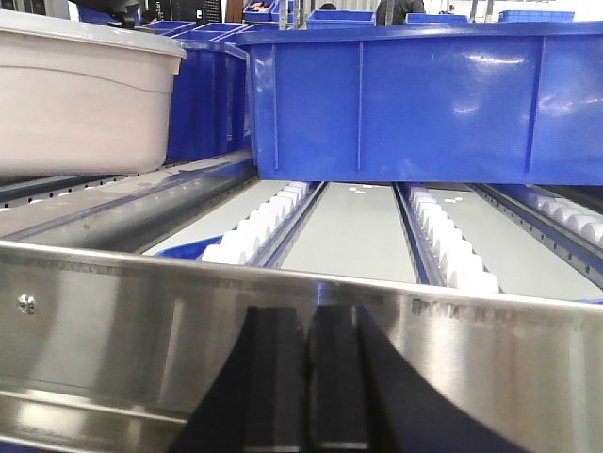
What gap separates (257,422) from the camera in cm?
7.2

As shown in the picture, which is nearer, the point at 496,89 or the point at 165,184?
the point at 165,184

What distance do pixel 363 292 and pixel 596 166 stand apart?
0.457 meters

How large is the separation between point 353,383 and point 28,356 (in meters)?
0.159

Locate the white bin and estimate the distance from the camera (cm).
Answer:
(80,99), 46.2 cm

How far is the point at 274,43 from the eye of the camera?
0.516 metres

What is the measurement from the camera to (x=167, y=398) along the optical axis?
0.178 meters

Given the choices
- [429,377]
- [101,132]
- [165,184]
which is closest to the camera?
[429,377]

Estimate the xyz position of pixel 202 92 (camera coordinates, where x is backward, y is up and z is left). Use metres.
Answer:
(-0.649, 0.165, 0.136)

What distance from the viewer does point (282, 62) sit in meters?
0.520

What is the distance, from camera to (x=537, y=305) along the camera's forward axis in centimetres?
15.3

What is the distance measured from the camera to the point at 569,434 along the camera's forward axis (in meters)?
0.156

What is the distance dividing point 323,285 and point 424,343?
0.039m

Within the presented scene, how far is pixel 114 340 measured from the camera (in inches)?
7.06

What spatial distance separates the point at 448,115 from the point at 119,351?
1.442 ft

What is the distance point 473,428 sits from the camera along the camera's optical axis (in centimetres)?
6.7

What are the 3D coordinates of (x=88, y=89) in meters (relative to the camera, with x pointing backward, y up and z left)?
(-0.464, 0.120, 0.209)

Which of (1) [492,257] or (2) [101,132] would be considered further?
(2) [101,132]
